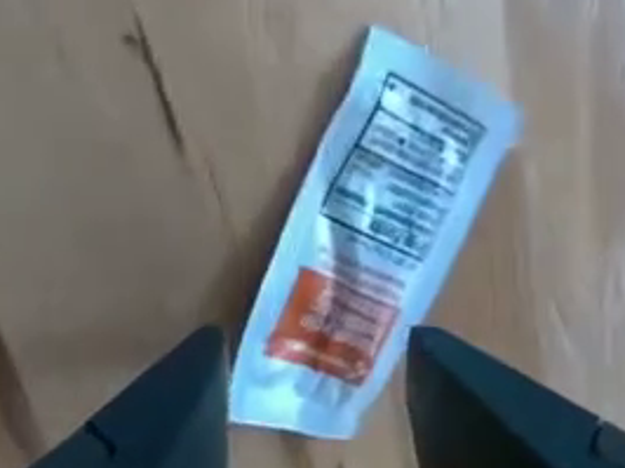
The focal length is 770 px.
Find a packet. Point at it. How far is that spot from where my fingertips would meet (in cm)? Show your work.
Where the fingertips would meet: at (327, 356), depth ≈ 10.9 cm
Packet: at (372, 236), depth ≈ 12.2 cm
Ahead = object depth - fingertip depth = 12.2 - 10.9 = 1.3 cm
Right of the fingertips ≈ 0.8 cm
Down from the fingertips ≈ -1.7 cm
Total distance = √(ahead² + right² + down²) = √(1.3² + 0.8² + (-1.7)²) = 2.3 cm
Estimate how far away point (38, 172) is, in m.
0.102
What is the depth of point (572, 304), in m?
0.147
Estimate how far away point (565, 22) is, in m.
0.129
